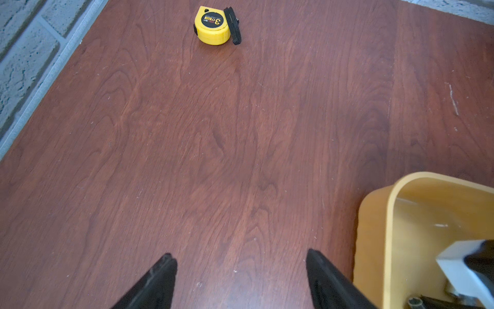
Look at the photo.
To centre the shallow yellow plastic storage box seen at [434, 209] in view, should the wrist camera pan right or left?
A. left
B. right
B
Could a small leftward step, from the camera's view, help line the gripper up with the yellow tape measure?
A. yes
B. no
A
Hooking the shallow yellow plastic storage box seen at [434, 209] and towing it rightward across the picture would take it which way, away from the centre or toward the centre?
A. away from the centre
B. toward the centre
A
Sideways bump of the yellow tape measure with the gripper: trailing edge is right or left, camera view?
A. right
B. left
A
